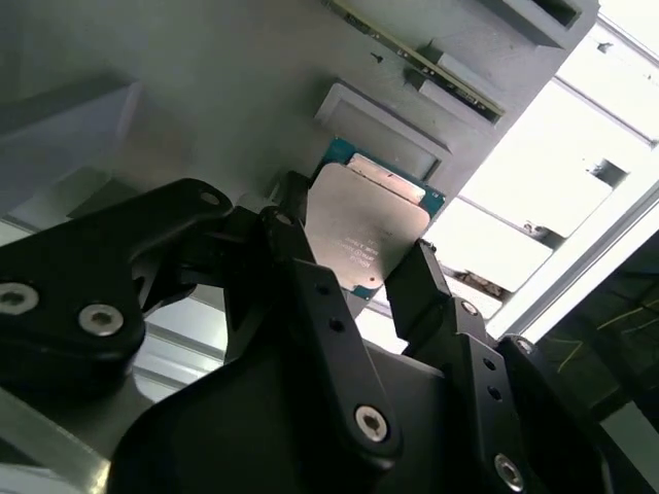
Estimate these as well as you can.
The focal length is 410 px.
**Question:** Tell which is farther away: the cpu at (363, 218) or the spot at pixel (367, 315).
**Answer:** The spot at pixel (367, 315)

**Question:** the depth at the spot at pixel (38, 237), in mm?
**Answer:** 71 mm

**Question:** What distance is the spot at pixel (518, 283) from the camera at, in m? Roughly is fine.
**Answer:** 0.22 m

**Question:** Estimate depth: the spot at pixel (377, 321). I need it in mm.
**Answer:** 237 mm

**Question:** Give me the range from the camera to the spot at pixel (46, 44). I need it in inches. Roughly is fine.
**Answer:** 6 in

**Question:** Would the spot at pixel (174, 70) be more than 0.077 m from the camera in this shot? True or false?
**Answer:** True

